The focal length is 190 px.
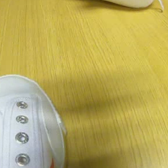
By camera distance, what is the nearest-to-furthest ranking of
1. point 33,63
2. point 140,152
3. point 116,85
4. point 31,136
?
1. point 31,136
2. point 140,152
3. point 116,85
4. point 33,63

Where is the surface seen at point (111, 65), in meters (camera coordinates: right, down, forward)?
(0.035, -0.027, 0.236)

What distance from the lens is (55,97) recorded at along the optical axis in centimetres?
21.5

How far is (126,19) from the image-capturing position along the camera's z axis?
0.987 ft

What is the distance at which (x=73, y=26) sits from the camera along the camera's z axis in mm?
305

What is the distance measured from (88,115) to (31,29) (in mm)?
219

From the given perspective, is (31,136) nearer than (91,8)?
Yes

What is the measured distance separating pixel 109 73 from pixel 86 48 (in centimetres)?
6.2

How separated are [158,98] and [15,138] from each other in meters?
0.15

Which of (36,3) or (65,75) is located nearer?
(65,75)

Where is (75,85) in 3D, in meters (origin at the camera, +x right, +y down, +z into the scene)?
(-0.010, 0.002, 0.222)

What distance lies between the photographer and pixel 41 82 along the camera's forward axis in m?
0.23

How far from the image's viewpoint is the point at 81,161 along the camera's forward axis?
16.2 centimetres

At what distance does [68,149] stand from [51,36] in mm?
206

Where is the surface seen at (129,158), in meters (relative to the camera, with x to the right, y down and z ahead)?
(0.045, 0.077, 0.159)

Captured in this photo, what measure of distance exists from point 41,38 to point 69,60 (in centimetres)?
8.3

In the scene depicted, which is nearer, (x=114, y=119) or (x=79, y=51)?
(x=114, y=119)

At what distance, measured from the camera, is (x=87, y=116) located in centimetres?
19.3

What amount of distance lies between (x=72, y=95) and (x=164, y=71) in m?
0.12

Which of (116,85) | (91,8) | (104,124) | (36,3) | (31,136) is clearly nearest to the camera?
(31,136)

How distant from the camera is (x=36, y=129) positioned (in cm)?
13.4

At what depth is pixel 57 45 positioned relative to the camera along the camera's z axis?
27.8cm

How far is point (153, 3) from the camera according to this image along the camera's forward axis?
330mm
